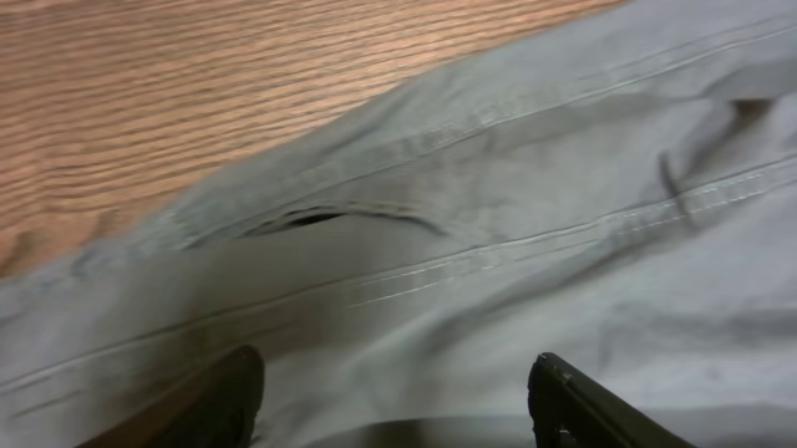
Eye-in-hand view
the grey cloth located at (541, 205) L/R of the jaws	right
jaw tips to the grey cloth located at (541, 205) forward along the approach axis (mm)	102
